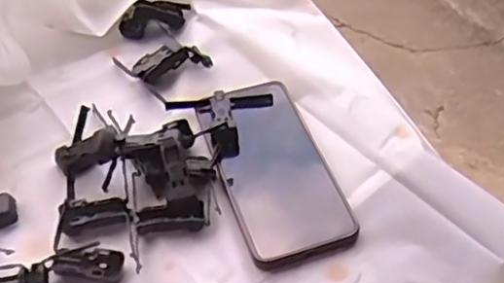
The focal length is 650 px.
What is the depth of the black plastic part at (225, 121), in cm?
50.0
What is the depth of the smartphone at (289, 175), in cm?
48.8
